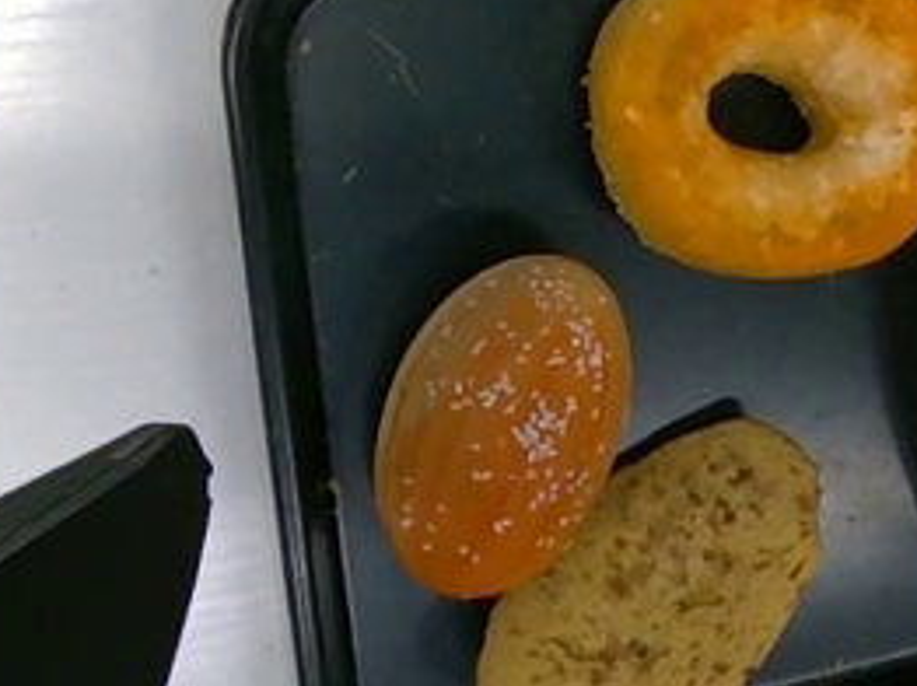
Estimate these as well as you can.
Please say whether the orange bun at [502, 425] is too wide for gripper fingers that open to 0.12 meters. Write 1 for yes and 0 for no.
0
Which horizontal direction in the frame leads the orange bun at [502, 425] to the black tray at [358, 89]?
Left.
With the orange bun at [502, 425] as the goal, is the required motion of the donut at [775, 99] to the left or to the right in the image?
Left.
